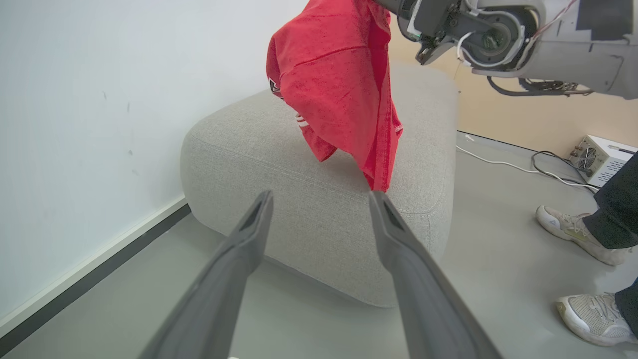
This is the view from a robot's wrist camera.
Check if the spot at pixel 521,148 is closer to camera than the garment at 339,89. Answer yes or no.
no

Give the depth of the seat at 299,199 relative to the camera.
41.0 centimetres

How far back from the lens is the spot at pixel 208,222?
53.4 centimetres

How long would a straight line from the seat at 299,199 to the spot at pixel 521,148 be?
136.4 centimetres

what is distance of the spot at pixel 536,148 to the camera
118.7 centimetres

